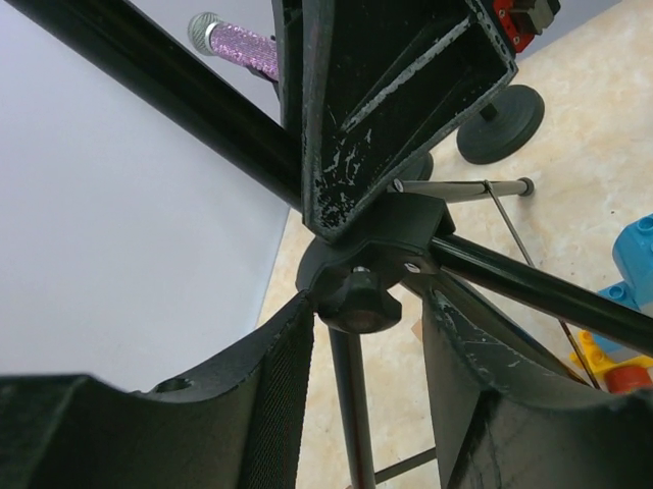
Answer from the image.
camera range to pixel (572, 36):
49.9 cm
camera-to-pixel (500, 455) distance:
6.1 cm
nearest to cam (pixel (219, 49)|pixel (274, 214)):
Pixel (219, 49)
lens-to-pixel (110, 125) distance:
68.1 cm
pixel (110, 202) camera range:
64.9 cm
viewer distance to pixel (368, 151):
13.8 cm
